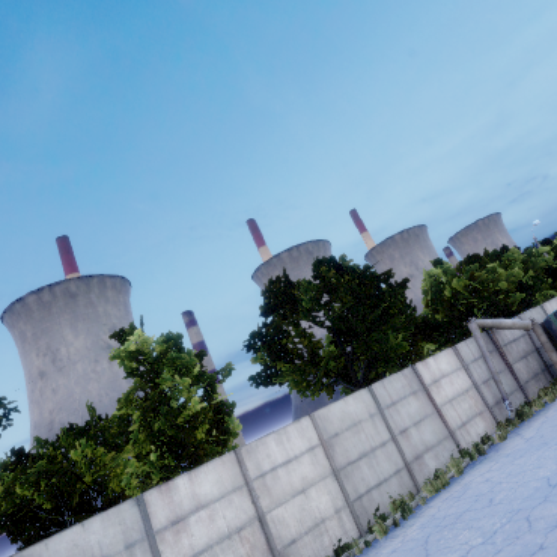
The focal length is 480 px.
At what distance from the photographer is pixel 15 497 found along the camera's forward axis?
52.4ft

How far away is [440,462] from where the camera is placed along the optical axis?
1799cm

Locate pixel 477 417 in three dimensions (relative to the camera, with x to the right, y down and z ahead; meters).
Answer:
(8.17, 5.61, 20.13)

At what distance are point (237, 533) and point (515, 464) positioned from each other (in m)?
8.30

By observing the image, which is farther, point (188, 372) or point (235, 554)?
point (188, 372)

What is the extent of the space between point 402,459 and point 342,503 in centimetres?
306

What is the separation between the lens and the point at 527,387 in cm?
2268

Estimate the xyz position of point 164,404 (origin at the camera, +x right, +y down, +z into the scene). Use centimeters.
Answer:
(-360, 395, 1599)

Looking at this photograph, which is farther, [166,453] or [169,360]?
[169,360]

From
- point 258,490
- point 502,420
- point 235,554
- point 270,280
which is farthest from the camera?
point 270,280

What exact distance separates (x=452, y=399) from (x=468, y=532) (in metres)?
8.97

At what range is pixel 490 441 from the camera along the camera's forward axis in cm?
1854

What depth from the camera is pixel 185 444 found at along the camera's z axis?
14.5m

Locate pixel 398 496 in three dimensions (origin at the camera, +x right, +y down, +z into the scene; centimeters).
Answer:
(394, 702, 1642)

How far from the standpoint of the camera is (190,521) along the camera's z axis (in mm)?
12914

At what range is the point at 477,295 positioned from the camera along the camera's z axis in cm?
2821

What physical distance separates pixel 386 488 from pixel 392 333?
8.65m

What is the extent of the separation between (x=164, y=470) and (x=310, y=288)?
1090 cm

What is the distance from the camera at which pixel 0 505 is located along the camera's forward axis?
53.2 ft

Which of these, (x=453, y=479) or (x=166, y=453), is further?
(x=453, y=479)

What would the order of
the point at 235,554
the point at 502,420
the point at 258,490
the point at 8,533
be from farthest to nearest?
1. the point at 502,420
2. the point at 8,533
3. the point at 258,490
4. the point at 235,554

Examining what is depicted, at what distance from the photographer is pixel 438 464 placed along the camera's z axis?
1794 centimetres

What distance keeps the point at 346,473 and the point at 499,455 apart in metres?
5.31
